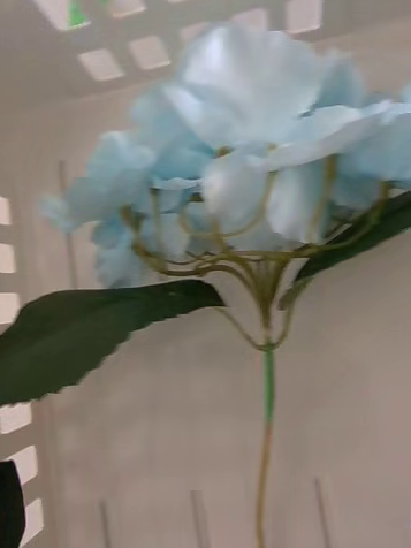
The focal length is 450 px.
depth reading for pixel <180, 332> (mm): 232
pixel <59, 453> depth estimate (mm): 243
viewer distance to pixel <386, 266> (mm): 212
pixel <203, 405> distance from lens (mm): 228
